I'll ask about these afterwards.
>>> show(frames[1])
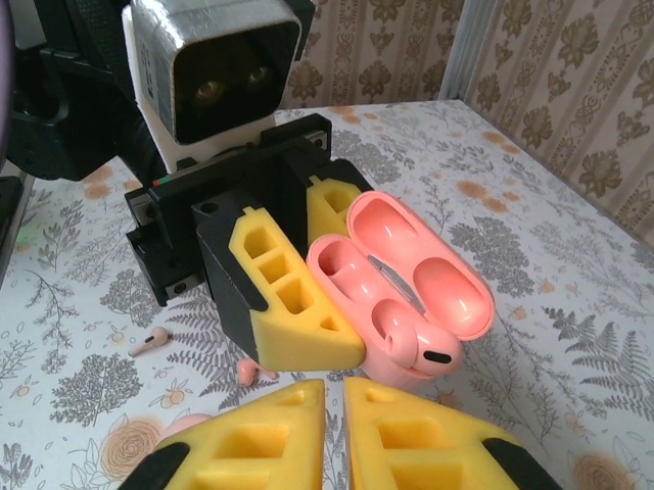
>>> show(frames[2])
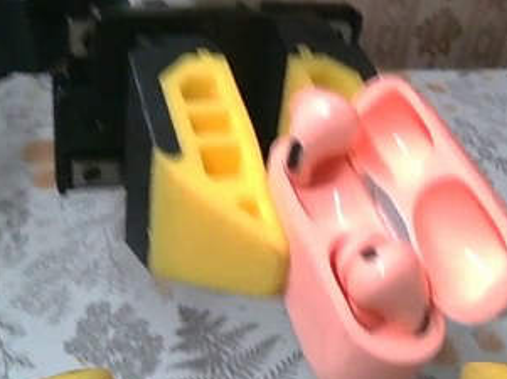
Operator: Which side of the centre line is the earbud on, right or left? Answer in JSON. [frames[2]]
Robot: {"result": "right"}
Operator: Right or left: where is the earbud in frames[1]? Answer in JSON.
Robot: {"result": "left"}
